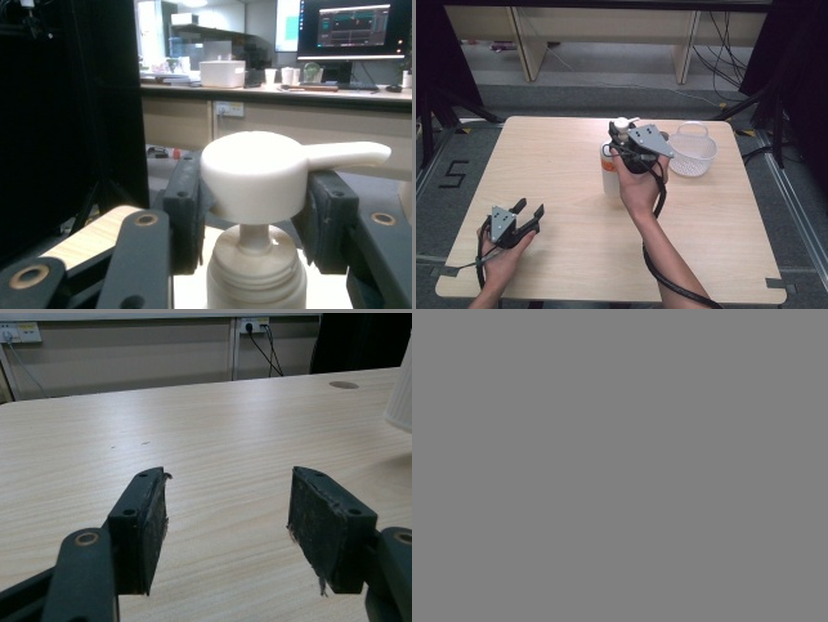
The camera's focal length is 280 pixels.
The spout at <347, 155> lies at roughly 9 centimetres from the camera.
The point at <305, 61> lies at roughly 173 centimetres from the camera.
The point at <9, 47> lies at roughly 112 centimetres from the camera.
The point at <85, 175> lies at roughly 155 centimetres from the camera.
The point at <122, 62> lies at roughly 124 centimetres from the camera.
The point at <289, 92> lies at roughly 103 centimetres from the camera.
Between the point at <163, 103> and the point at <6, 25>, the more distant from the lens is the point at <163, 103>.
